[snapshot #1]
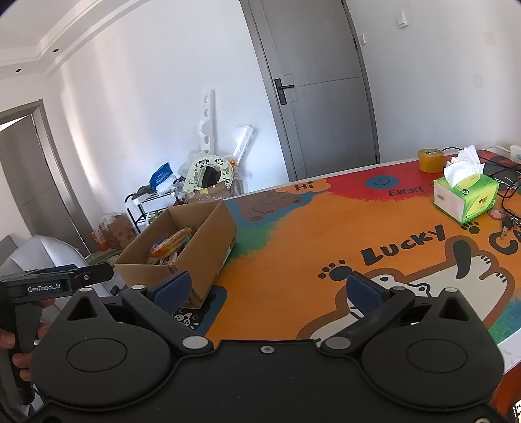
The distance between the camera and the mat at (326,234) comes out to 47cm.
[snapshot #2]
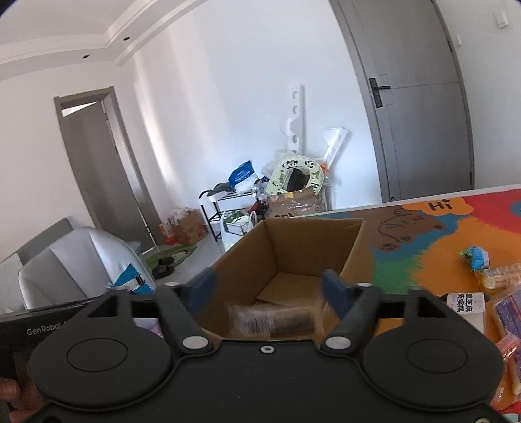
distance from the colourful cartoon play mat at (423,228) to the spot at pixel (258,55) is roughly 190cm
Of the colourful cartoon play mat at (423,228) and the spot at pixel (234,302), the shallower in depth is the spot at pixel (234,302).
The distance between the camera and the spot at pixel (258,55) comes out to 169cm.
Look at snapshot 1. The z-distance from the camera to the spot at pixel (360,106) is 187cm.
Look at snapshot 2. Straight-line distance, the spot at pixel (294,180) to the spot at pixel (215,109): 101cm.
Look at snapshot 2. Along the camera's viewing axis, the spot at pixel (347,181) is 192cm out.
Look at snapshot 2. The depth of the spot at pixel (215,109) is 204cm.
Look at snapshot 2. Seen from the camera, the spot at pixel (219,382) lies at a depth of 4cm.
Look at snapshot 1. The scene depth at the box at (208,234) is 41cm.
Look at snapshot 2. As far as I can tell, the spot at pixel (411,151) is 162cm from the camera.
